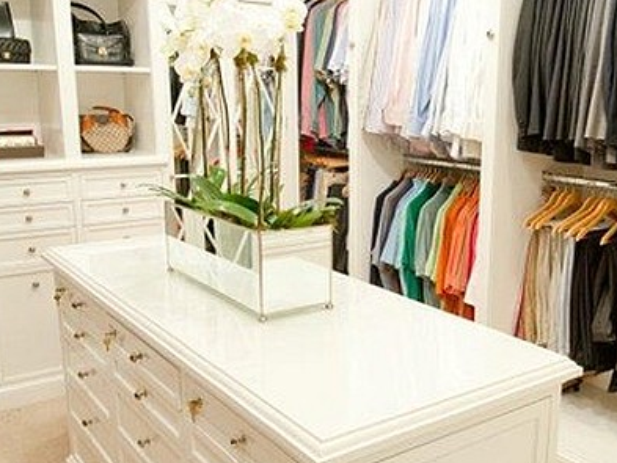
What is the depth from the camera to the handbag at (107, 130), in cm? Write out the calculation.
Edges: (79, 130), (135, 130)
Physical size parallel to the image plane: about 26.1 cm
Size in the image = 135 - 79 = 56 px
Focal length: about 750 px
Depth = focal length * physical size / size in the image = 750 * 26.1 / 56 = 349.6 cm
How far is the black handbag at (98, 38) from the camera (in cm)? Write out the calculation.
Edges: (86, 4), (86, 66)
Physical size parallel to the image plane: about 27.8 cm
Size in the image = 66 - 4 = 62 px
Depth = focal length * physical size / size in the image = 750 * 27.8 / 62 = 336.3 cm
